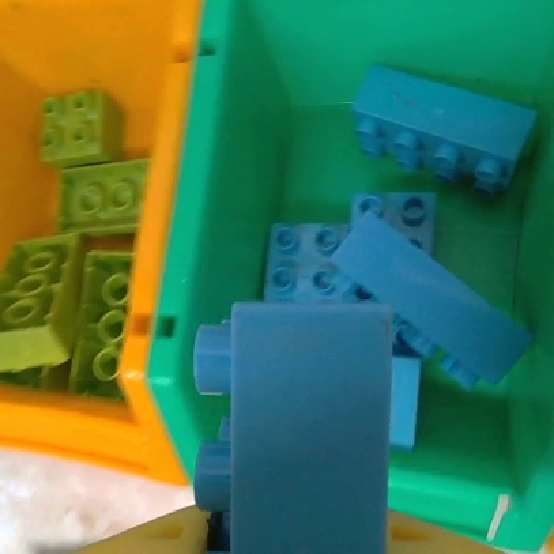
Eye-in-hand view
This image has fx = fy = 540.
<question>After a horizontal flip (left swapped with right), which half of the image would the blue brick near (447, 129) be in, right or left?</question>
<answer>Left.</answer>
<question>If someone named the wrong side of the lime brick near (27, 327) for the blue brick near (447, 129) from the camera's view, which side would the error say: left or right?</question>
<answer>Left.</answer>
